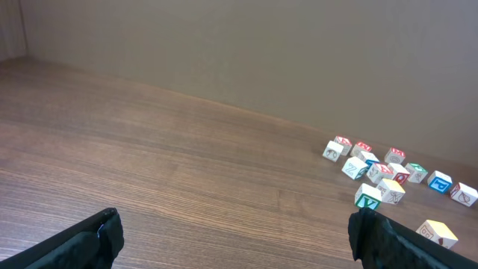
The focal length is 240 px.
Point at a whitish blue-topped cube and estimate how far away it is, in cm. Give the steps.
Location: (441, 182)
Opposite edges: (435, 190), (444, 173)
Size in the image = sqrt((444 - 435)^2 + (190 - 173)^2) = 19 px
Actual size: about 3.9 cm
Depth = focal length * actual size / size in the image = 240 * 3.9 / 19 = 49.3 cm
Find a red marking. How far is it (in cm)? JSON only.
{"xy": [361, 144], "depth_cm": 53.3}
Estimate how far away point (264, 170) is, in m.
0.420
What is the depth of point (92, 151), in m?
0.361
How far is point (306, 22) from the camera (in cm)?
52.1
